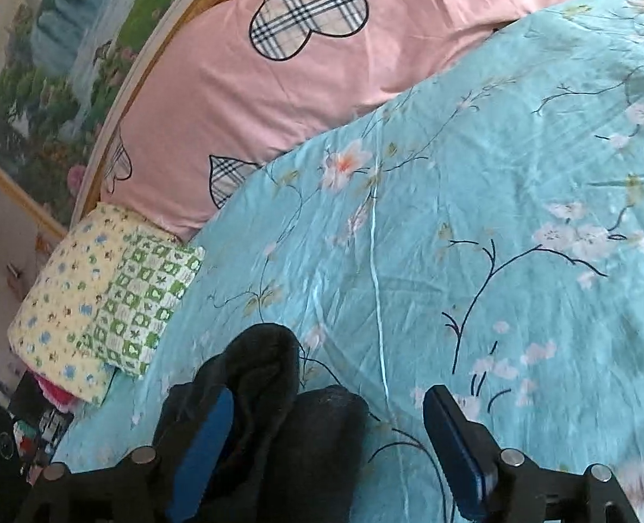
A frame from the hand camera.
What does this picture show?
A gripper holds or hovers over a dark piece of fabric on a bed with a light blue floral sheet, with pillows and a framed picture nearby.
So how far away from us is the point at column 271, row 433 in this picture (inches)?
5.6
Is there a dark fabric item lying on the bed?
Yes, there is.
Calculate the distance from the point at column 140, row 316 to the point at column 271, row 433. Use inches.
26.2
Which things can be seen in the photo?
Floral sheet, pillows, dark fabric item, framed picture, gripper jaws
